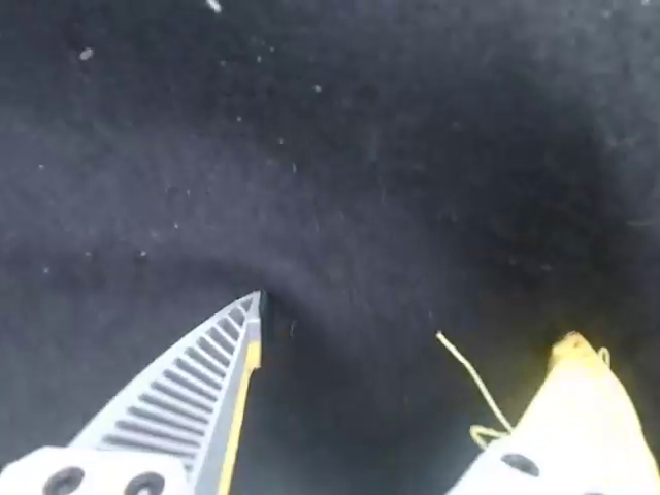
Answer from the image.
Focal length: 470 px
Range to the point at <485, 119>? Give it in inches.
4.5
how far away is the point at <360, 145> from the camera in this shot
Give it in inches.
4.9
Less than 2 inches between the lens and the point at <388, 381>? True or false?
False.
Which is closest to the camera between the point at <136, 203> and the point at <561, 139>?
point at <561, 139>
